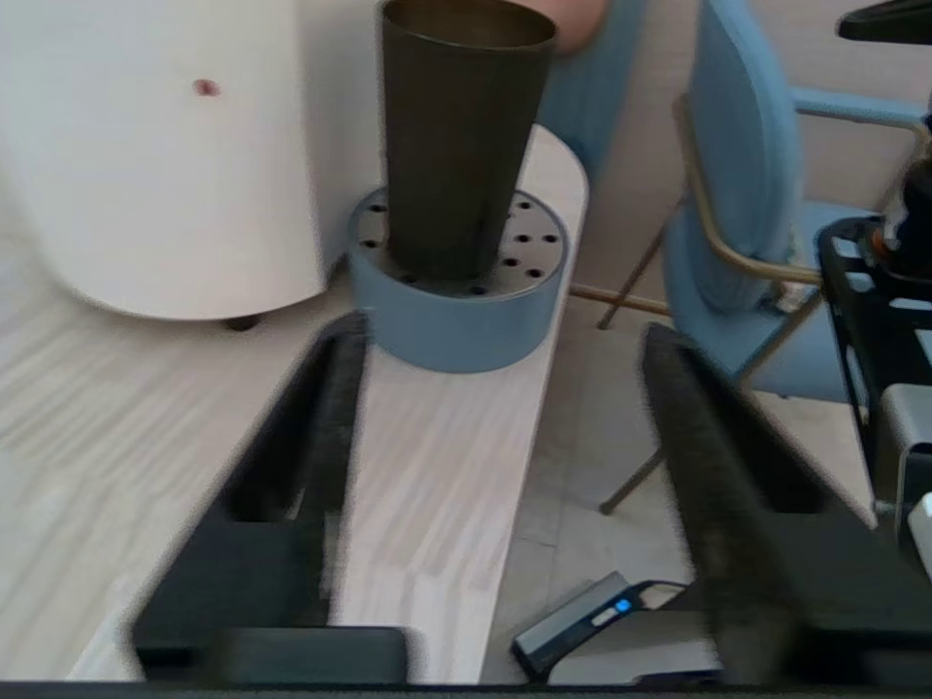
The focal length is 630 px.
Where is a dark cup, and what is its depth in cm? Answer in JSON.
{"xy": [465, 47], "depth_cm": 24.2}
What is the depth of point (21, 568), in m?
0.259
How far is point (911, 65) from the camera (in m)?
1.078
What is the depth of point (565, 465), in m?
1.189
